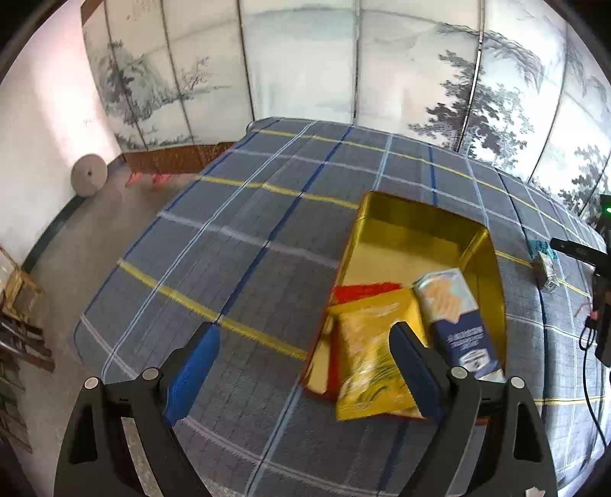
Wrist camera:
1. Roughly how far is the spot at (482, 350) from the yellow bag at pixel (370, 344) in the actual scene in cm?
9.7
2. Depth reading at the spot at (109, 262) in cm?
114.0
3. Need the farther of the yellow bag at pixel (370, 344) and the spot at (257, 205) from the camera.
spot at (257, 205)
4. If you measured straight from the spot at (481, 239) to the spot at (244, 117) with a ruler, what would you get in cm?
118.6
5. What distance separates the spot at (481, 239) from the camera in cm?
24.3
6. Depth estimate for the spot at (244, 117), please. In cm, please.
102.6
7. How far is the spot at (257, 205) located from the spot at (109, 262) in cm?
144.1
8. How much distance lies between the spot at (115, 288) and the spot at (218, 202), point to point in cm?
20.9
